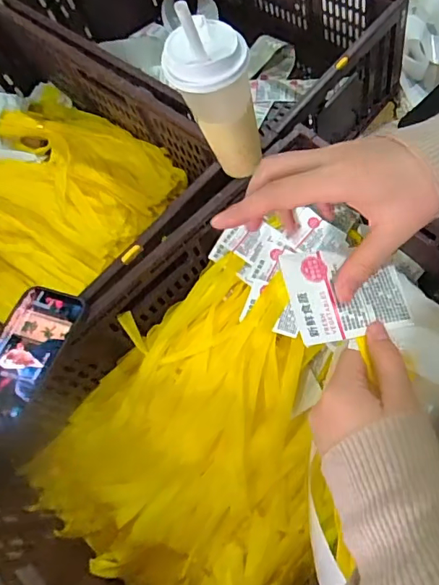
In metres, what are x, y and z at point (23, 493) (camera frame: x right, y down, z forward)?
(-0.225, 0.245, 0.706)

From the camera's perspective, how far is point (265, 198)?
10.93 inches

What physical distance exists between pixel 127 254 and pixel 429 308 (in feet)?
1.394

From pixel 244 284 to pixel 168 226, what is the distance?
0.124 m

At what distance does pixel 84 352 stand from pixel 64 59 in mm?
502

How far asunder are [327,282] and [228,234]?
0.386 meters

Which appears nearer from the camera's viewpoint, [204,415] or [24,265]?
[204,415]

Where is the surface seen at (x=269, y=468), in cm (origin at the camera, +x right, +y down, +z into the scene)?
(7.3, 21.6, 61.6)

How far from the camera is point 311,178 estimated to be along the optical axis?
26.8cm

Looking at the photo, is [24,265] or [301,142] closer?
[301,142]

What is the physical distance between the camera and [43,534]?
677mm

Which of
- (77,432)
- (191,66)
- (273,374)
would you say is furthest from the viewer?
(77,432)

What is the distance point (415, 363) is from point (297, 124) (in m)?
0.485

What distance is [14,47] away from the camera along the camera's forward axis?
99.2 centimetres

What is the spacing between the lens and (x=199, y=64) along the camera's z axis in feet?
1.527

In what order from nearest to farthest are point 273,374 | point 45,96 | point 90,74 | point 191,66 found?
point 191,66
point 273,374
point 90,74
point 45,96

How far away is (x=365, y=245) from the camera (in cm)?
27.0

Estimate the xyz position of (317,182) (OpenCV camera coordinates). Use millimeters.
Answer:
(59, -65, 265)

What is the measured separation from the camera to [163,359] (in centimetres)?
63.4

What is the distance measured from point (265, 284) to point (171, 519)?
1.026 feet

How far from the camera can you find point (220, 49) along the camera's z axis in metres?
0.469

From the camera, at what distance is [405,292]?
29.6cm

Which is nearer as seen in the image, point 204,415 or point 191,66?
point 191,66
